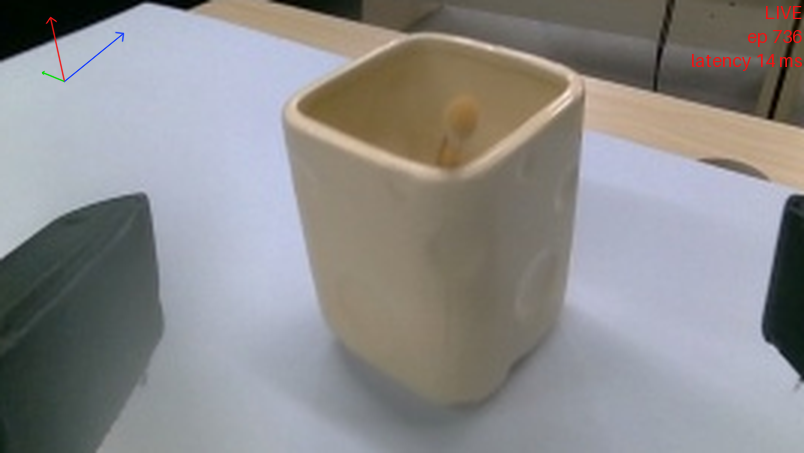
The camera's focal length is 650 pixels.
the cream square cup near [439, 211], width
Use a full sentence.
To grasp the cream square cup near [439, 211], the gripper must open about 0.097 meters.
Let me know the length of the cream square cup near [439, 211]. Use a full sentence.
Based on the photo, the length of the cream square cup near [439, 211] is estimated at 0.138 meters.
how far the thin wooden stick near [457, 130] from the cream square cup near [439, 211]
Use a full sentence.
Taking depth into account, the thin wooden stick near [457, 130] and the cream square cup near [439, 211] are 0.083 meters apart.
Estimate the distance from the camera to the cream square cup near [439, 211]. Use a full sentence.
The cream square cup near [439, 211] sits 0.183 meters from the camera.
